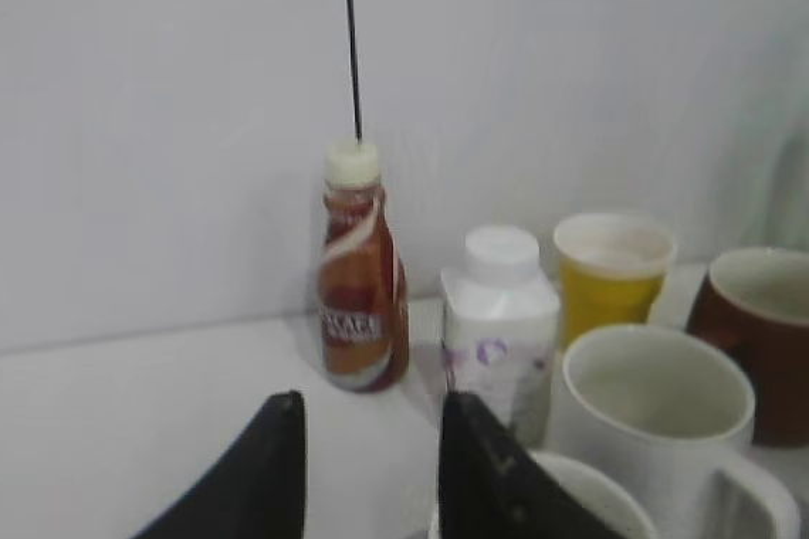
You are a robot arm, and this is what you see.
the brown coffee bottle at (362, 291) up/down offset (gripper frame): down 9 centimetres
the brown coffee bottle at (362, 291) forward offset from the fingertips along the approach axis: 28 centimetres
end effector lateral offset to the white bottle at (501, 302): right 7 centimetres
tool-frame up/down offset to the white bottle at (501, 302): down 8 centimetres
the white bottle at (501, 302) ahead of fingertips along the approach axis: 23 centimetres
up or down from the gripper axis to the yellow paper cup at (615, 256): down
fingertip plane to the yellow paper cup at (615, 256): 32 centimetres
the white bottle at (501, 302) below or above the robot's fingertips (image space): above
